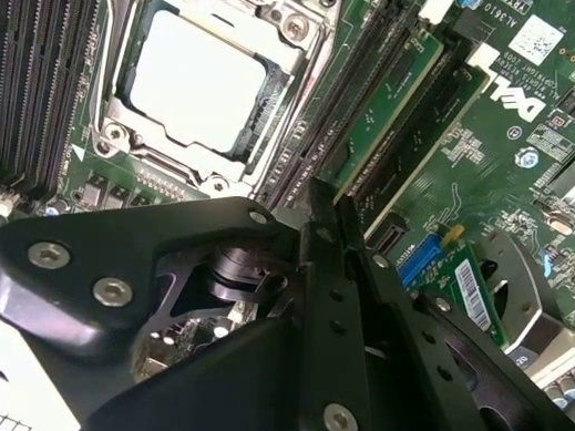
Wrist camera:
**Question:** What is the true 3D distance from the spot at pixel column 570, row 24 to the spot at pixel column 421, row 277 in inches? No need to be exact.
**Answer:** Close to 4 in.

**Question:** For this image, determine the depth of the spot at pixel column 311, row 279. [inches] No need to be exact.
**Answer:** 4 in, roughly.

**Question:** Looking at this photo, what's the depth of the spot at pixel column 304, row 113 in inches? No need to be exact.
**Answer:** I'd estimate 7 in.

